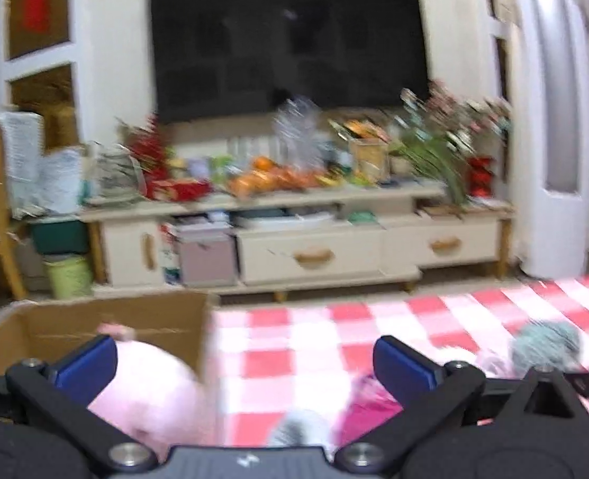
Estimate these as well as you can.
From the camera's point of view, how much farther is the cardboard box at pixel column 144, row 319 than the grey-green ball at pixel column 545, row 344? About 6.4 cm.
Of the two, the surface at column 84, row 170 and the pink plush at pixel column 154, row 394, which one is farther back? The surface at column 84, row 170 is further.
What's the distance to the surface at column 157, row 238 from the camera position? Estimated at 126.3 cm.
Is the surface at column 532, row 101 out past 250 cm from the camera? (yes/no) no
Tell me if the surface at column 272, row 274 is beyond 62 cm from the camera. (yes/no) yes
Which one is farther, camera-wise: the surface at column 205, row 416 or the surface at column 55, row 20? The surface at column 55, row 20 is the more distant one.
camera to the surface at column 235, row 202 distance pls I'd estimate 122.9 cm.
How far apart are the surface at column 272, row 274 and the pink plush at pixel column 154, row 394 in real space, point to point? ~112.0 cm
